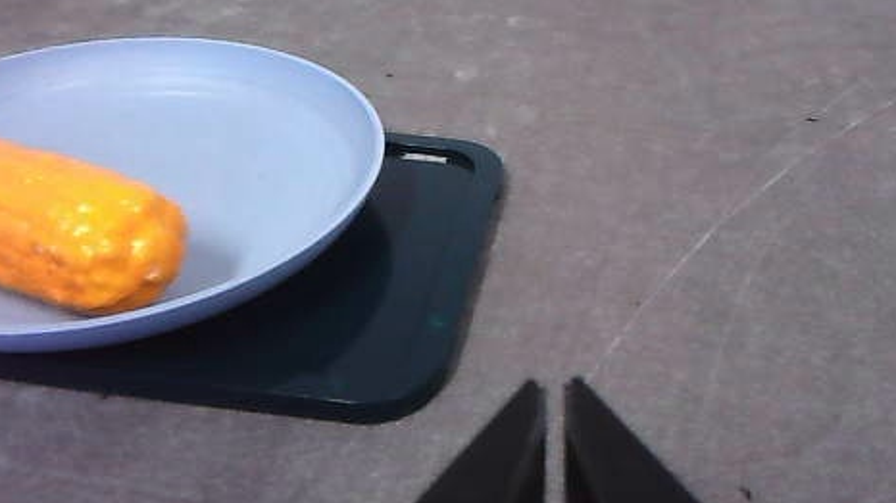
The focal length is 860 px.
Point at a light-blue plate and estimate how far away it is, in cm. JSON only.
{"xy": [225, 131], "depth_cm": 39.2}
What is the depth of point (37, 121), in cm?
38.0
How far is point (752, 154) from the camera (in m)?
0.425
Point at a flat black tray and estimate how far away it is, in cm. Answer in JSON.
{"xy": [391, 315], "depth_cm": 30.2}
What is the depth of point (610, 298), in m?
0.325
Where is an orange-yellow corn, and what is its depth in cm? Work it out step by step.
Location: (37, 227)
Edge pixels: (22, 293), (63, 155)
Span in the image = √((63 - 22)² + (293 - 155)²) = 144 px
True span ≈ 4.5 cm
Distance = focal length · true span / span in the image = 860 · 4.5 / 144 = 26.9 cm
